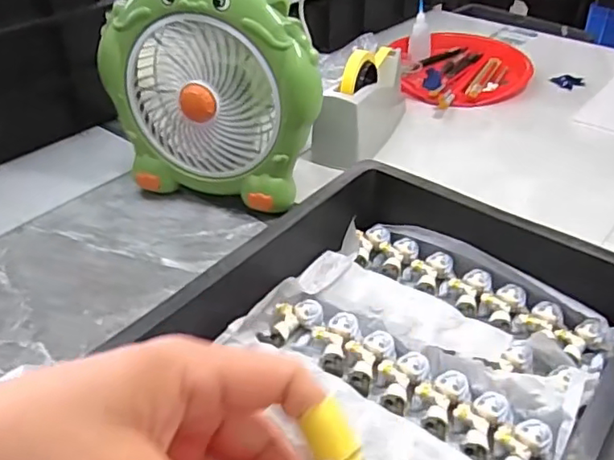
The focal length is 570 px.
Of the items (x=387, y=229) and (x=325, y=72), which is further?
(x=325, y=72)

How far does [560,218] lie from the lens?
2.202 ft

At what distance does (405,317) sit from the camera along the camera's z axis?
50.2 cm

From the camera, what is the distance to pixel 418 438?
412 millimetres

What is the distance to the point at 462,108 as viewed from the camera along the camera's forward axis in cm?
86.5

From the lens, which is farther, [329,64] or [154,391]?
[329,64]

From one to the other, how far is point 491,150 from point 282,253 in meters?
0.373

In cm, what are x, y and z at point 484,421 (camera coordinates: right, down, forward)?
(13.4, 14.4, 42.6)

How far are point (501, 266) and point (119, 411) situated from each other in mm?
462

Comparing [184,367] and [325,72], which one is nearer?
[184,367]

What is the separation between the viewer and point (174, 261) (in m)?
0.620

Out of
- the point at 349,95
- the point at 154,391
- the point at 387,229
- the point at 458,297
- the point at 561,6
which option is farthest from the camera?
the point at 561,6

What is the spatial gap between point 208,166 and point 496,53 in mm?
607

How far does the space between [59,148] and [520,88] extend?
27.56 inches

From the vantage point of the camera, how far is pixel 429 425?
438 mm

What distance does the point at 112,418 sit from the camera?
0.154m

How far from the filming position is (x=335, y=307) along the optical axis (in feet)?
1.719

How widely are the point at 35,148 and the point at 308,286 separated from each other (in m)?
0.490

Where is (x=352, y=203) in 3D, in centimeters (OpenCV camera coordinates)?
(4.6, -2.7, 58.6)

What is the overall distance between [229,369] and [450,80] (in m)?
0.837

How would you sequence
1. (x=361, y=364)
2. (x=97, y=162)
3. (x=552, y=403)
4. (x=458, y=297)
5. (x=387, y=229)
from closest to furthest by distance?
(x=552, y=403) < (x=361, y=364) < (x=458, y=297) < (x=387, y=229) < (x=97, y=162)

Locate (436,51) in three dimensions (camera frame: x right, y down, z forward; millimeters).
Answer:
(231, -317, 1011)

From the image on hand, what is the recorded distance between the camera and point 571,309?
501 millimetres
